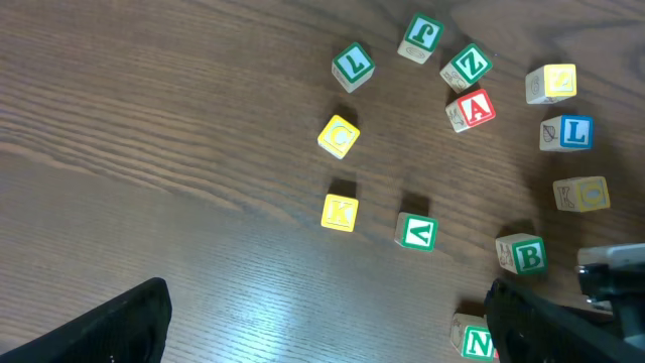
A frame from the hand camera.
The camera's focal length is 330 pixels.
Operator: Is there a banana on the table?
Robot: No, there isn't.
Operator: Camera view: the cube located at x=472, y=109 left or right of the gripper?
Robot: right
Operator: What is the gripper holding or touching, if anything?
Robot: The gripper's jaws are open and don't appear to be holding anything.
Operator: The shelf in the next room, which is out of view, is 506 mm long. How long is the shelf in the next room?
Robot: The shelf in the next room is 506 mm long.
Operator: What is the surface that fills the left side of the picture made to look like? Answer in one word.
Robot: Wood
